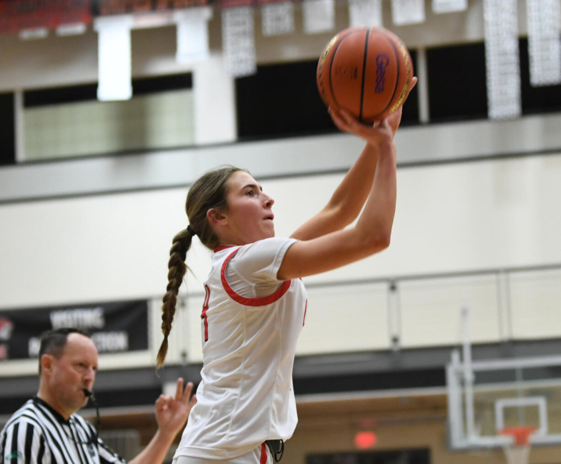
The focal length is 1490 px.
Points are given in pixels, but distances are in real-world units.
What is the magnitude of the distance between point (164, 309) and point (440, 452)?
16925mm

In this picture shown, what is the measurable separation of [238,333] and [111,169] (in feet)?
61.5

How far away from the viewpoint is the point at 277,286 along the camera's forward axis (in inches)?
165

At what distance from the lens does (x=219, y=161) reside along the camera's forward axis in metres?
22.2

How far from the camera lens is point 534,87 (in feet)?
70.3

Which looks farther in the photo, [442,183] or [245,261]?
[442,183]

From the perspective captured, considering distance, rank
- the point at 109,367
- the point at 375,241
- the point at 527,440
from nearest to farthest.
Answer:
1. the point at 375,241
2. the point at 527,440
3. the point at 109,367

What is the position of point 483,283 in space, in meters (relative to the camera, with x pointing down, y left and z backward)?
(0.65, -2.59, -19.01)

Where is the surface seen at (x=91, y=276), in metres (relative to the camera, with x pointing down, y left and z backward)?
(0.67, 2.81, -22.16)

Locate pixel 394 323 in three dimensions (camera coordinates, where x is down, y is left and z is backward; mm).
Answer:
(1177, -1462, -19167)

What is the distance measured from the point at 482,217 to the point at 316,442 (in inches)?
174

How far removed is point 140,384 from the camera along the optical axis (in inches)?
769

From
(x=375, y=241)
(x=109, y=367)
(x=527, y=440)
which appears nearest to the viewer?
(x=375, y=241)

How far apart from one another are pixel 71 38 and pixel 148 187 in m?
2.77

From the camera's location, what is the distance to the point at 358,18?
64.1 ft

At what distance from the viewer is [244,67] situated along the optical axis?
731 inches

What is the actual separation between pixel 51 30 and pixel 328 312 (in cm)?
721

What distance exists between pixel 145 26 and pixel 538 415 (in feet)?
29.4

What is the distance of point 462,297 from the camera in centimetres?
1900

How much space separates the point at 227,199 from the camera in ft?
15.0

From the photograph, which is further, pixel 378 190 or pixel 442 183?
pixel 442 183

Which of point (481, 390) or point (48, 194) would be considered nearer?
point (481, 390)

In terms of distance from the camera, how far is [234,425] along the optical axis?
4.13m
